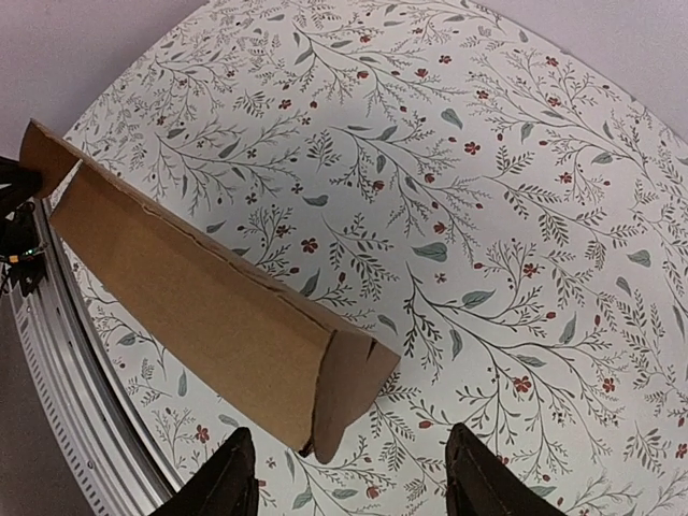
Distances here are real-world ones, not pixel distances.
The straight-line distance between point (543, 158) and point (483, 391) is 0.247 m.
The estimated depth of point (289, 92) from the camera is 0.440 m.
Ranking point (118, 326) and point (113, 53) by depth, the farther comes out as point (113, 53).
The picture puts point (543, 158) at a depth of 0.345 m.
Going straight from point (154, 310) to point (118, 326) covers 0.289 m.
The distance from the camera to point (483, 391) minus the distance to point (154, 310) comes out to 0.122 m.
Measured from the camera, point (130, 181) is 0.457 m away.
